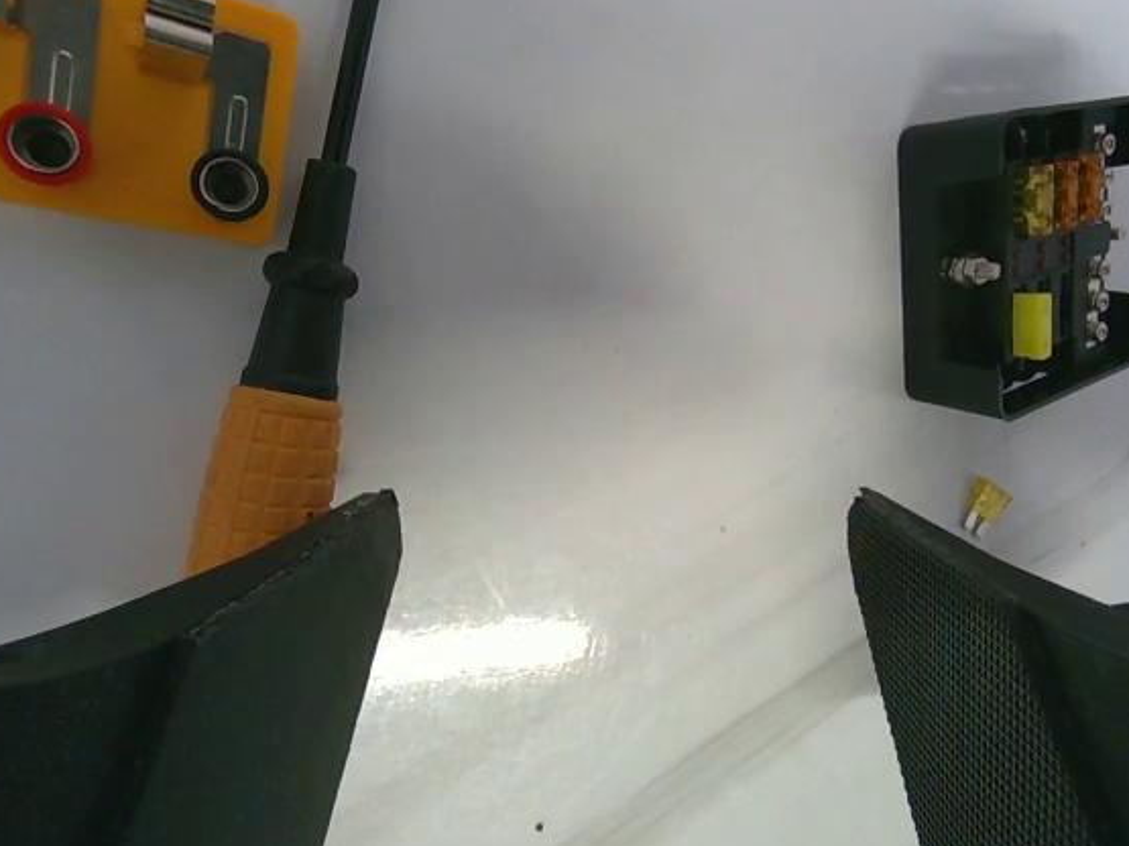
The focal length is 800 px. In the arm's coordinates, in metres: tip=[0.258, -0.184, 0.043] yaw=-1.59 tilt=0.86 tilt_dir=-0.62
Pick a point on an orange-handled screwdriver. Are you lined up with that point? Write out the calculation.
Orange-handled screwdriver: pixel (271, 472)
Spot straight below the gripper: (504, 458)
Gap right in the image: about -0.051 m
Gap up in the image: about 0.009 m
Image right, in the arm's axes = (cos(yaw), sin(yaw)) = (cos(-1.59), sin(-1.59)) = (-0.019, -1.000)
Image up, in the arm's axes = (-sin(yaw), cos(yaw)) = (1.000, -0.019)
Move = gap right * image right + gap up * image up = -0.051 * (-0.019, -1.000) + 0.009 * (1.000, -0.019) = (0.010, 0.051) m
New position = tip + move = (0.258, -0.184) + (0.010, 0.051) = (0.268, -0.133) m
Length of the move = sqrt(0.010^2 + 0.051^2) = 0.052 m
Lined up (within 0.02 m)? 0.052 >= 0.02, so no
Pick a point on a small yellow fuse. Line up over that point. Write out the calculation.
Small yellow fuse: pixel (985, 505)
Spot straight below the gripper: (504, 458)
Gap right in the image: about 0.184 m
Gap up in the image: about -0.044 m
Image right, in the arm's axes = (cos(yaw), sin(yaw)) = (cos(-1.59), sin(-1.59)) = (-0.019, -1.000)
Image up, in the arm's axes = (-sin(yaw), cos(yaw)) = (1.000, -0.019)
Move = gap right * image right + gap up * image up = 0.184 * (-0.019, -1.000) + (-0.044) * (1.000, -0.019) = (-0.047, -0.183) m
New position = tip + move = (0.258, -0.184) + (-0.047, -0.183) = (0.211, -0.367) m
Length of the move = sqrt((-0.047)^2 + (-0.183)^2) = 0.189 m
Lined up to begin with (within 0.02 m)? 0.189 >= 0.02, so no
